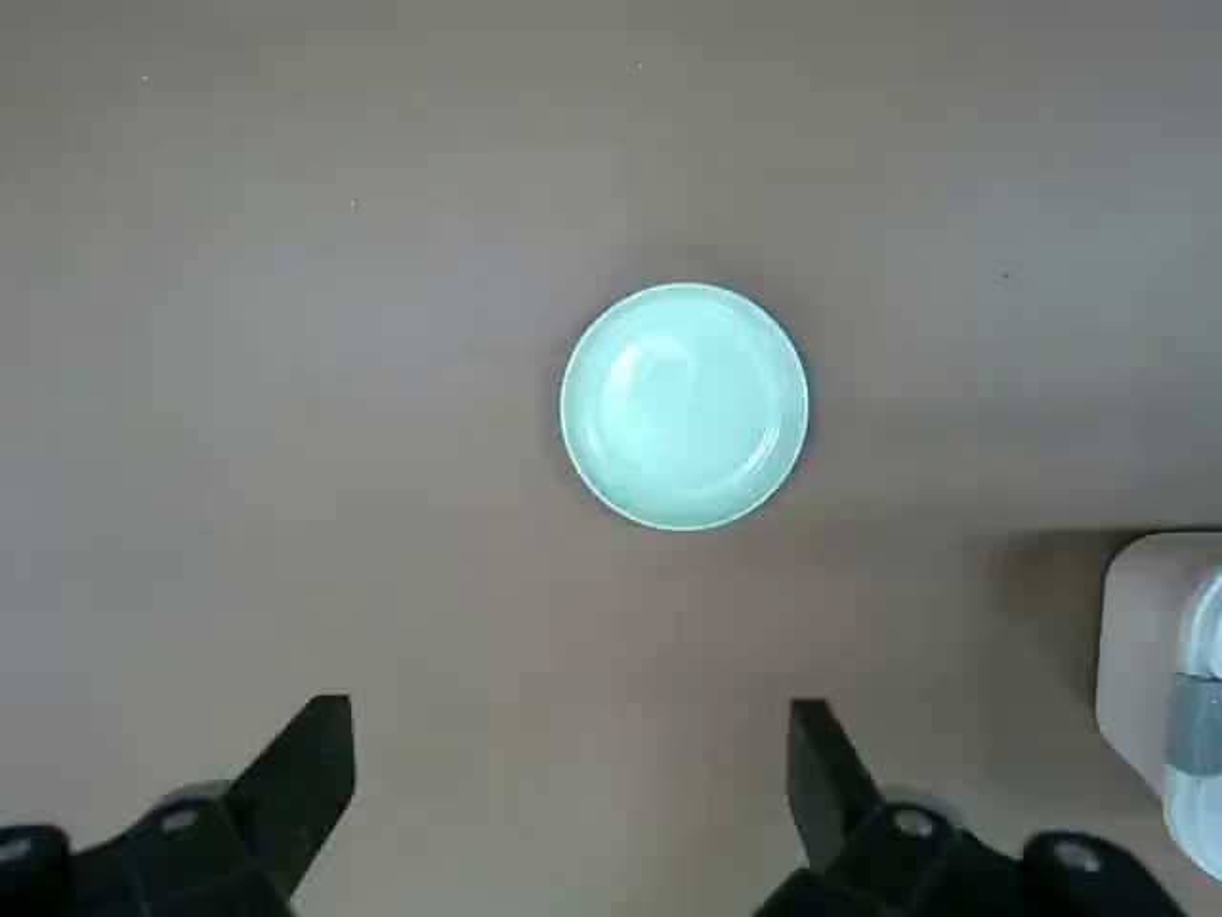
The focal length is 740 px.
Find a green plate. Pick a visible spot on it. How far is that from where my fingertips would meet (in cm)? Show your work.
Where the fingertips would meet: pixel (575, 709), depth ≈ 15.6 cm
Green plate: pixel (684, 409), depth ≈ 61.2 cm
Ahead = object depth − fingertip depth = 61.2 − 15.6 = 45.6 cm
Right of the fingertips ≈ 6.6 cm
Down from the fingertips ≈ -9.9 cm
Straight-line distance = √(ahead² + right² + down²) = √(45.6² + 6.6² + (-9.9)²) = 47.1 cm
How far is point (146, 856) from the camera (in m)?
0.090
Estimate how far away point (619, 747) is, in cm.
66.8
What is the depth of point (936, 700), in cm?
64.3
